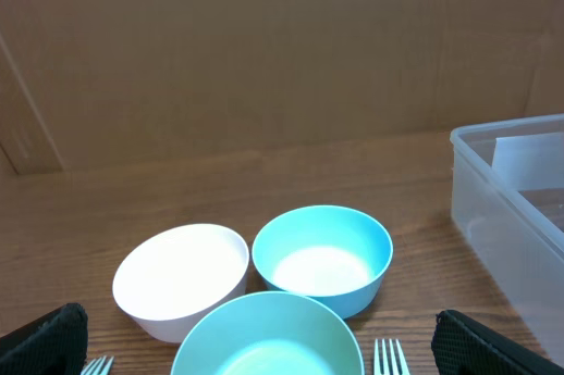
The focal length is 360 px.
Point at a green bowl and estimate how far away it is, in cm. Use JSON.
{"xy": [273, 342], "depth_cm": 27.3}
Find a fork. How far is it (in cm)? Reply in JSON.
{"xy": [94, 374], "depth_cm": 27.0}
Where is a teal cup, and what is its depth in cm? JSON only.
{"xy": [323, 245], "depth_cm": 37.0}
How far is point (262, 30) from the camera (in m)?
0.513
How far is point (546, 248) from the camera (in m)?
0.237
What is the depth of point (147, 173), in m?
0.598
